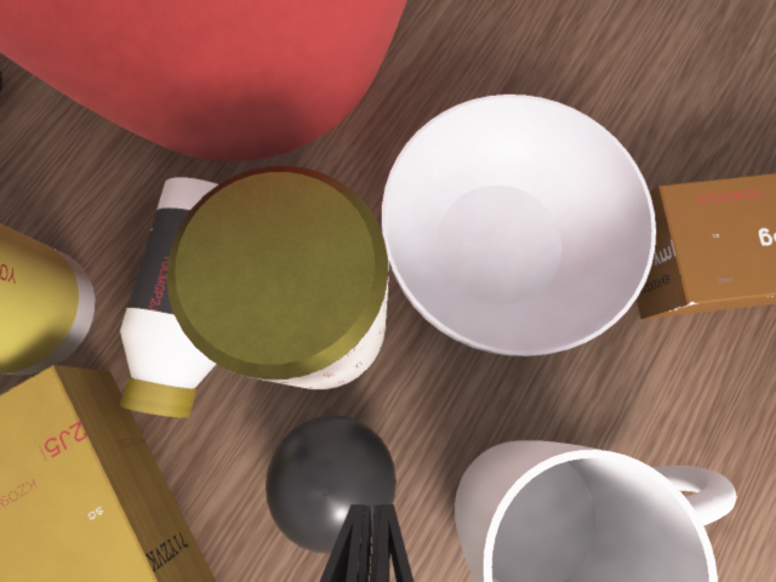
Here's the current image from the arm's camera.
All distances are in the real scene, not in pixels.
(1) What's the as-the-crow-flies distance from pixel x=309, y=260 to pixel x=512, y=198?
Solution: 16.6 centimeters.
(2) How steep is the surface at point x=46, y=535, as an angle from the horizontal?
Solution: 0°.
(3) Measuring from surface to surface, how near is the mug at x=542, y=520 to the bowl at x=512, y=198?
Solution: 3.6 centimeters.
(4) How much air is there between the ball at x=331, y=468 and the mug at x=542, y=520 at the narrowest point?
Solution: 2.9 centimeters.
